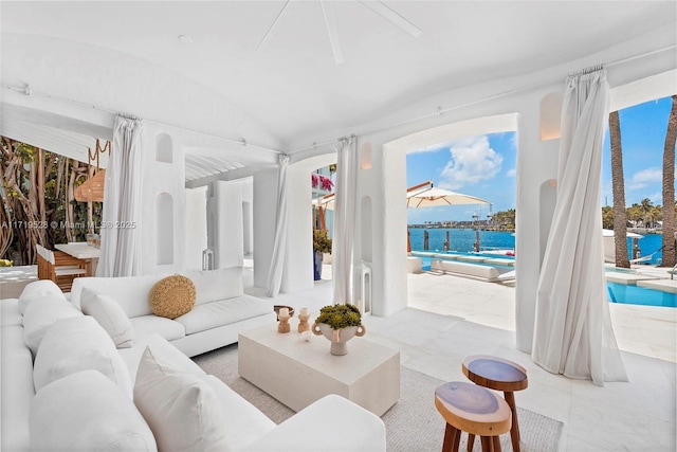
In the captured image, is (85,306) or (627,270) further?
(627,270)

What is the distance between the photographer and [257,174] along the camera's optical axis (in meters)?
5.91

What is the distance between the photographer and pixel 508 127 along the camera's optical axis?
11.9 feet

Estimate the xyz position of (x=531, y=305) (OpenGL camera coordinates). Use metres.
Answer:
(1.96, -0.81, -3.03)

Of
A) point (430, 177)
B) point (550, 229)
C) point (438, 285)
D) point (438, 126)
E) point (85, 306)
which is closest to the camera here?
point (85, 306)

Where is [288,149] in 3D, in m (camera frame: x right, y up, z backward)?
(-0.92, 1.40, -5.49)

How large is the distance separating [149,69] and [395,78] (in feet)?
10.1

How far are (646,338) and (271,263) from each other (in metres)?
5.12

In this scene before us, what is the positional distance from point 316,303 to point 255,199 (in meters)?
2.49

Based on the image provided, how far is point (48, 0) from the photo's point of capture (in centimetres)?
263

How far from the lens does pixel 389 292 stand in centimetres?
428

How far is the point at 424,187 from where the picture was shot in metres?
7.50

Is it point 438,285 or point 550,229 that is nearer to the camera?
point 550,229

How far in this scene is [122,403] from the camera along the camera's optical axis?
830mm

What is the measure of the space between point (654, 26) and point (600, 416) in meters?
2.97

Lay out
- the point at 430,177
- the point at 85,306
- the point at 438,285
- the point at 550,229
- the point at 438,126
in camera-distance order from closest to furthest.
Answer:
the point at 85,306 → the point at 550,229 → the point at 438,126 → the point at 438,285 → the point at 430,177

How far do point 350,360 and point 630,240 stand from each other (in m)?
11.0

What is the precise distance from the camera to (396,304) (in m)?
4.38

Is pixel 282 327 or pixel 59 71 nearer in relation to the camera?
pixel 282 327

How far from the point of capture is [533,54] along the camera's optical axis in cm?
281

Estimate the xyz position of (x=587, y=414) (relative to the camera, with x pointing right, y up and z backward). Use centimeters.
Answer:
(170, -129, -204)

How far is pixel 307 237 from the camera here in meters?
5.84

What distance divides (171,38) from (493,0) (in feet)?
10.3
